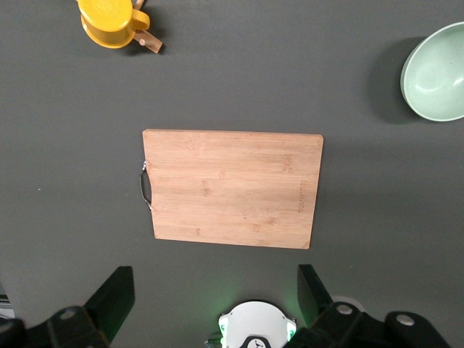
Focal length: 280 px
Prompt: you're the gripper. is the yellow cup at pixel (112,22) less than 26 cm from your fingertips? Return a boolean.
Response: False

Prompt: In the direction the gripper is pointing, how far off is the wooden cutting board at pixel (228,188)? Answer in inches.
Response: Approximately 15.2 in

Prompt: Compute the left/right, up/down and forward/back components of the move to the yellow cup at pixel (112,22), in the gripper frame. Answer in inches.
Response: 6.1 in left / 9.9 in up / 9.3 in forward

